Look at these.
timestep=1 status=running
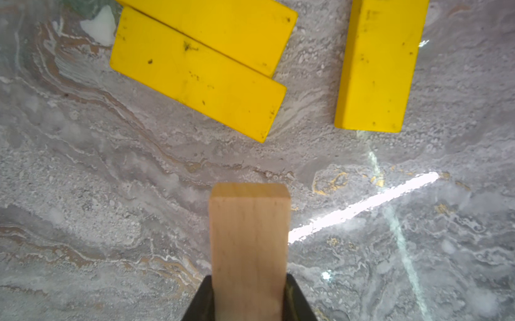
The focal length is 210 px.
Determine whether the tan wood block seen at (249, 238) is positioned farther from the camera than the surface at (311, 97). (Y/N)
N
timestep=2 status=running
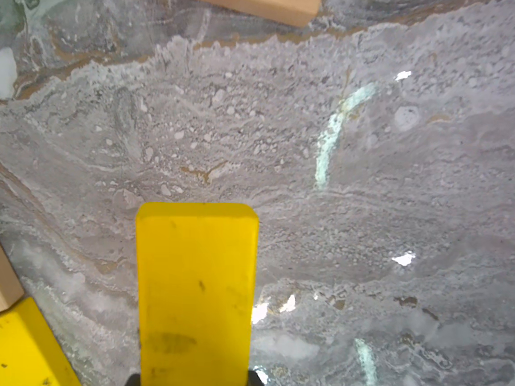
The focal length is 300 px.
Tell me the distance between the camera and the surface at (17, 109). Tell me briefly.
About 4.5 inches from the camera.
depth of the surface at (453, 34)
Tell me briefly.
The surface at (453, 34) sits about 5.8 inches away.
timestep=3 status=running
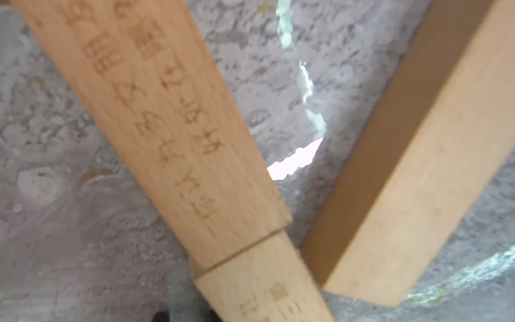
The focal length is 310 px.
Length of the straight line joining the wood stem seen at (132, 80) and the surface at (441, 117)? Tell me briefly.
Best guess: 2.5 inches.
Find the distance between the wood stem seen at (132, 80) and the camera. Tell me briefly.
It's about 2.0 inches away.
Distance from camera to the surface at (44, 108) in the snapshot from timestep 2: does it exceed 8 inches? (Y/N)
N
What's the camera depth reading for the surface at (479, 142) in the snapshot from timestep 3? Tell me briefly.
3.1 inches, roughly.
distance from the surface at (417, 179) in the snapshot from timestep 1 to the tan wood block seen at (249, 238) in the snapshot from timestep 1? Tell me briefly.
Roughly 4.4 inches in a straight line.
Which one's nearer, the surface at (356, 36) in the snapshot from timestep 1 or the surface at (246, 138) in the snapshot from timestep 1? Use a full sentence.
The surface at (356, 36) in the snapshot from timestep 1 is nearer.
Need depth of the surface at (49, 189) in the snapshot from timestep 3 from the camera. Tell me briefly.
It's 2.7 inches away.
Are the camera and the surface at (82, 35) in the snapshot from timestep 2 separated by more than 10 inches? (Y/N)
N
